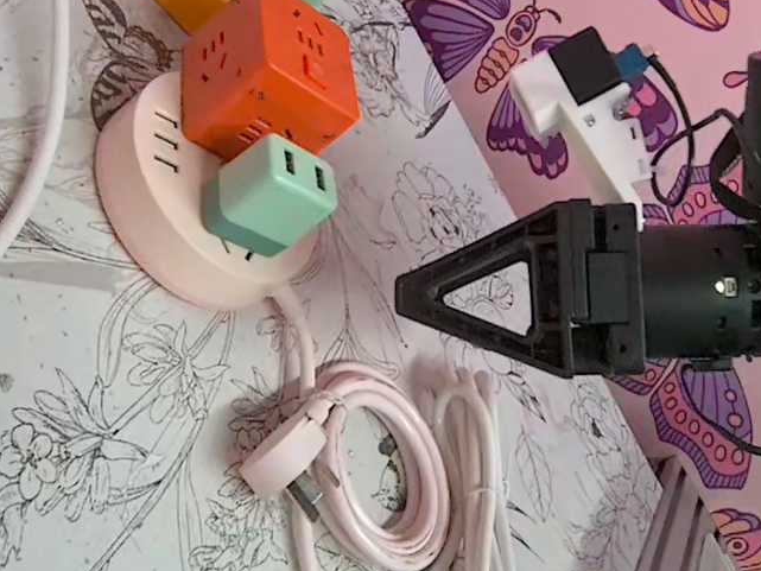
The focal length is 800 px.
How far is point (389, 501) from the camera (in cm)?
39.9
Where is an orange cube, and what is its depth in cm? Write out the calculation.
Location: (266, 59)
Endpoints: (183, 74), (352, 58)
Apparent size = √((352 - 183)² + (74 - 58)²) = 170 px
Actual size ≈ 7.8 cm
Distance from the camera = focal length × actual size / apparent size = 800 × 7.8 / 170 = 36.7 cm
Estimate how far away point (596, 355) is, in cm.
32.2
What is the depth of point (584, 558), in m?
0.516
